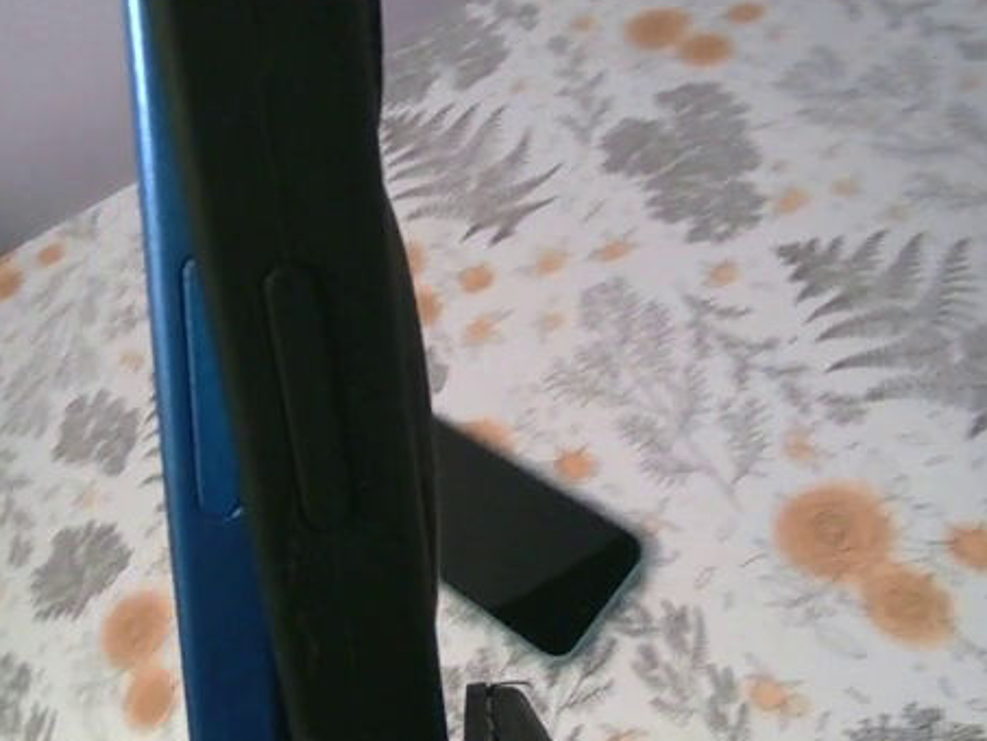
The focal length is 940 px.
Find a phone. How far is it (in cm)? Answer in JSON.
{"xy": [539, 559], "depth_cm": 42.6}
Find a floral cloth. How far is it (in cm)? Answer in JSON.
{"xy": [872, 299], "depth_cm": 45.4}
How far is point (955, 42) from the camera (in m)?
0.522
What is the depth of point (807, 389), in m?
0.439
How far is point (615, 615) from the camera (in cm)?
41.0
